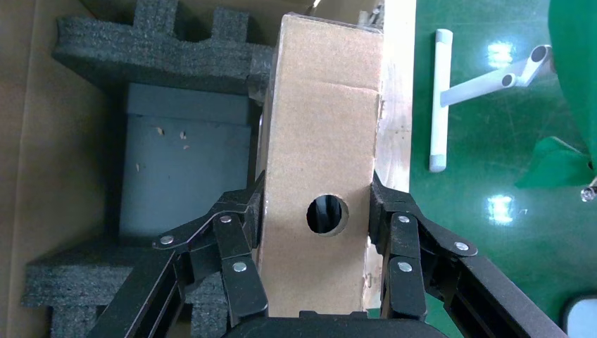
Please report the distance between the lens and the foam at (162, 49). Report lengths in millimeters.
301 mm.
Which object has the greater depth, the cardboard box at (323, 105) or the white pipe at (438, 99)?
The white pipe.
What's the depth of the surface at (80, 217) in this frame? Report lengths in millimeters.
367 mm.
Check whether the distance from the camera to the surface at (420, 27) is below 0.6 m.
No.
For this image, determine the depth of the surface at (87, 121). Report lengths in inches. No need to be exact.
14 in.
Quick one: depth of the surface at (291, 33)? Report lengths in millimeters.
137 mm.
